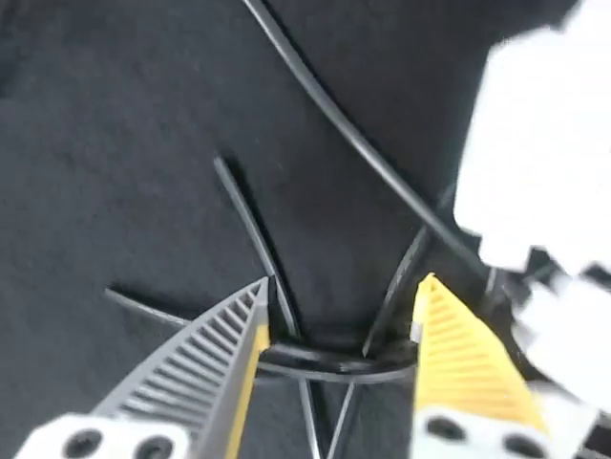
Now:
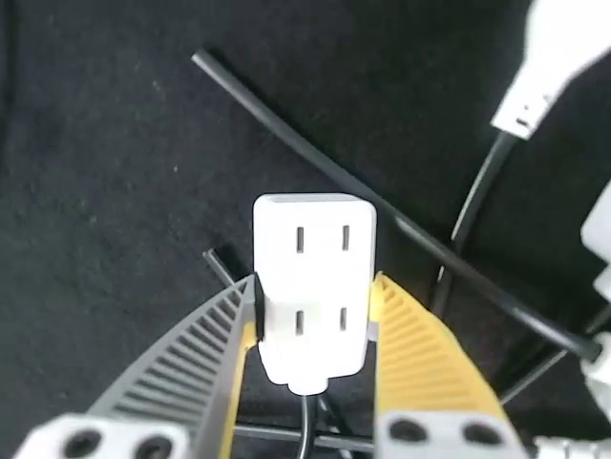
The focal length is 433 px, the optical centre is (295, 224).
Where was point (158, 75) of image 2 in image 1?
out of view
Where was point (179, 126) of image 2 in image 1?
[210, 31]
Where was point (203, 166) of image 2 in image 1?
[223, 73]
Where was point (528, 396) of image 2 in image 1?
hidden
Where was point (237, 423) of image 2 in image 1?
hidden
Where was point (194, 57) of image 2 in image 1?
out of view
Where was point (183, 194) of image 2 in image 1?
[199, 95]
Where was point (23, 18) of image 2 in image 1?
out of view
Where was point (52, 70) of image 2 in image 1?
out of view
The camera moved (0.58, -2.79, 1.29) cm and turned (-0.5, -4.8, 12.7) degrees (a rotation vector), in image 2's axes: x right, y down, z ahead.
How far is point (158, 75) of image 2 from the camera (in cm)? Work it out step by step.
In image 1: out of view, so can't triangulate
Depth by eye: about 12.7 cm
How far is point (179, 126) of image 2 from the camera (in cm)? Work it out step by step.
In image 1: (210, 31)
Lens distortion: small
With the camera's turn undone = (210, 31) rotated by (0.5, 4.8, -12.7) degrees = (207, 49)
Parallax in y = 49 - 126 = -77 px
Pixels from centre = 49 - 224 = -175 px
Depth = (focal length * move down - pixels from centre * move ahead) / parallax = (433 * (-2.79) - (-175) * 1.29) / (-77) = (-1208.07 - (-225.75)) / (-77) = -982.32 / (-77) = 12.8 cm
